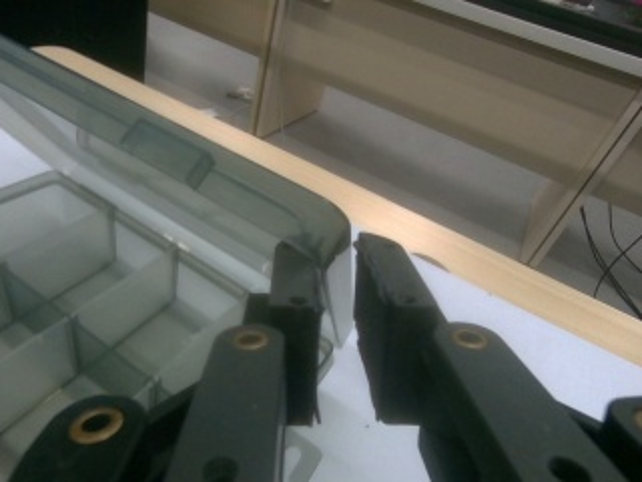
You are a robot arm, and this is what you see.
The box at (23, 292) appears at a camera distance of 0.19 metres.
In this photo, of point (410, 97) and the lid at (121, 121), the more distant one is point (410, 97).
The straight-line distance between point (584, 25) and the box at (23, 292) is 1.47 metres.
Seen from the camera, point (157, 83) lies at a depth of 2.10 metres.
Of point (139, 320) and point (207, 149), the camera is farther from point (139, 320).
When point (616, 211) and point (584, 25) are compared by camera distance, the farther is point (616, 211).
